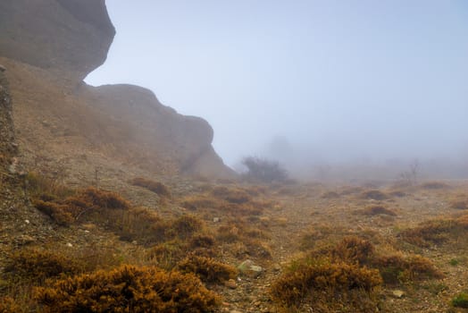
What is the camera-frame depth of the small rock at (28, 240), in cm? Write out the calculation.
Edge pixels: (20, 239), (35, 239)
Physical size across the view ≈ 33.1 cm
Apparent size = 35 − 20 = 15 px
Focal length ≈ 260 px
Distance from the camera = focal length × physical size ÷ apparent size = 260 × 33.1 ÷ 15 = 573.7 cm
